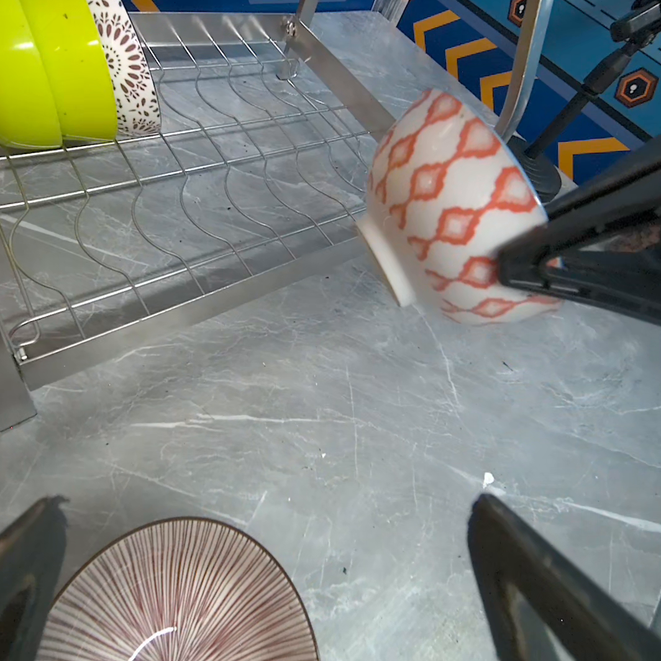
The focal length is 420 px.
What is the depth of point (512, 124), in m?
0.33
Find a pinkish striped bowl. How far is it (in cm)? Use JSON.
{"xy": [182, 594], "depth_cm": 19.7}
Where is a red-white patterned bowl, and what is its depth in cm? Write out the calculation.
Location: (454, 206)
Edge pixels: (399, 119), (504, 322)
Size in the image = √((504 - 399)² + (322 - 119)²) = 229 px
Real size ≈ 9.6 cm
Depth = focal length × real size / size in the image = 420 × 9.6 / 229 = 17.6 cm
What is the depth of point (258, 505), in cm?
24.6
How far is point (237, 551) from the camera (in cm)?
18.6
